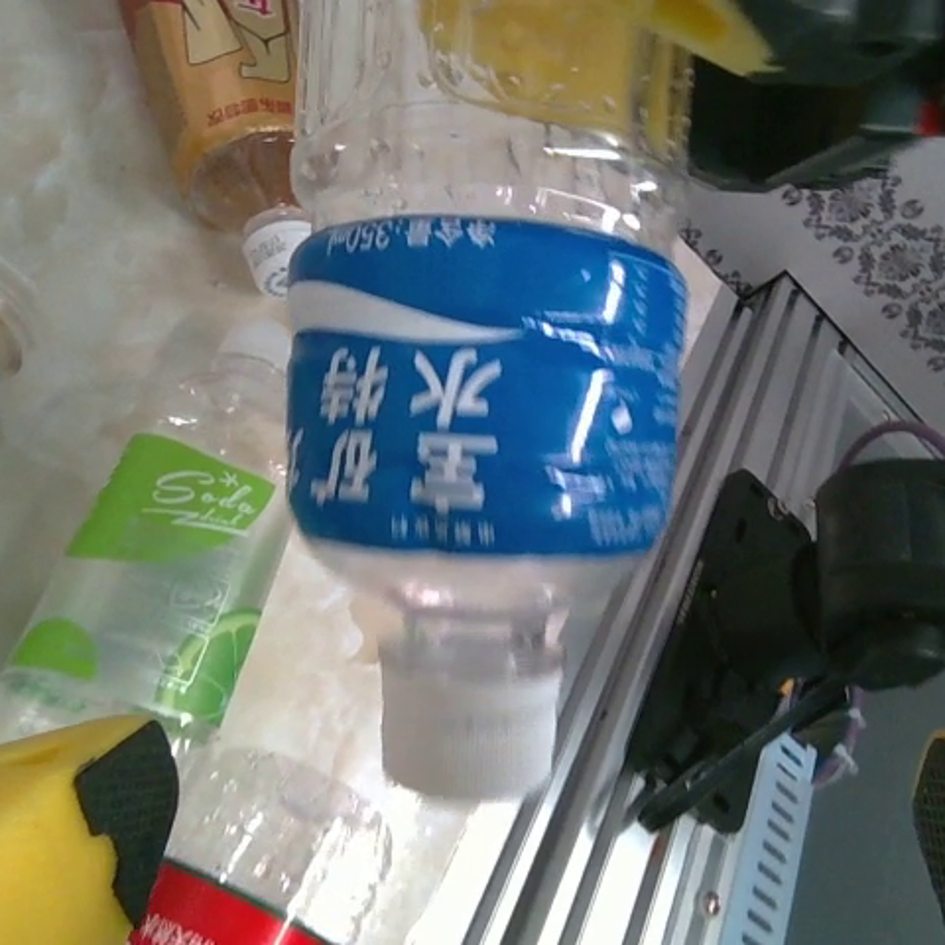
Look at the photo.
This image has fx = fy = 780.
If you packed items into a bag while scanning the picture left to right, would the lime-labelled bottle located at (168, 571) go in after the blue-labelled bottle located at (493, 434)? No.
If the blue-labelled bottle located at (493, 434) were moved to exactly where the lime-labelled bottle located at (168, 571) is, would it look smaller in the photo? Yes.
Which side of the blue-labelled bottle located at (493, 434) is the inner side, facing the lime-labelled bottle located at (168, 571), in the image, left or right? Left.
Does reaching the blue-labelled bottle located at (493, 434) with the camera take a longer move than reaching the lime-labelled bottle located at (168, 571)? No.
